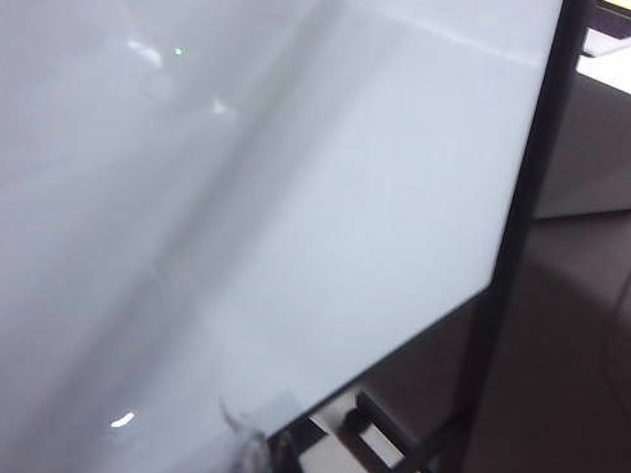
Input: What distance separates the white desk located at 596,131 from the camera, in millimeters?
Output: 1719 millimetres
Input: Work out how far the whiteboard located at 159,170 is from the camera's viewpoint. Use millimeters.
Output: 363 millimetres
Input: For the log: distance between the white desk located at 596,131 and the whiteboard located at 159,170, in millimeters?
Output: 1668 millimetres
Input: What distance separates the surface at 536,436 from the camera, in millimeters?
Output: 1376 millimetres
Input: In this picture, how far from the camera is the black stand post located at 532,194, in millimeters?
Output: 694 millimetres
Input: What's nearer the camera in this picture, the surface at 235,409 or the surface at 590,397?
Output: the surface at 235,409
